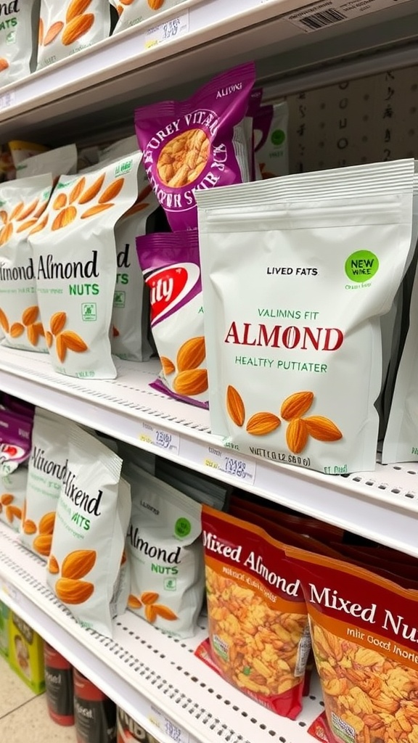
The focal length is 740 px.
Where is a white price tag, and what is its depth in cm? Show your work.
Location: (231, 464)
Edges: (207, 454), (255, 474)
Size in pixels = √((255 − 207)² + (474 − 454)²) = 52 px
True size ≈ 4.6 cm
Depth = focal length × true size ÷ size in pixels = 740 × 4.6 ÷ 52 = 65.5 cm
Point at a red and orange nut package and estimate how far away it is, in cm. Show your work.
Location: (255, 613)
Edges: (225, 514), (281, 714)
Size in pixels = √((281 − 225)² + (714 − 514)²) = 208 px
True size ≈ 21.2 cm
Depth = focal length × true size ÷ size in pixels = 740 × 21.2 ÷ 208 = 75.4 cm
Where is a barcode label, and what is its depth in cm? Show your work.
Location: (322, 19)
Edges: (300, 22), (346, 16)
Size in pixels = √((346 − 300)² + (22 − 16)²) = 46 px
True size ≈ 3.8 cm
Depth = focal length × true size ÷ size in pixels = 740 × 3.8 ÷ 46 = 61.1 cm
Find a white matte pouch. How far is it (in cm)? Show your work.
Location: (303, 311)
Edges: (284, 461), (319, 173)
Size in pixels = √((319 − 284)² + (461 − 173)²) = 290 px
True size ≈ 23.3 cm
Depth = focal length × true size ÷ size in pixels = 740 × 23.3 ÷ 290 = 59.5 cm
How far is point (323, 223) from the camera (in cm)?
58.1
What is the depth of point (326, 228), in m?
0.580
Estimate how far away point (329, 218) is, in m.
0.577
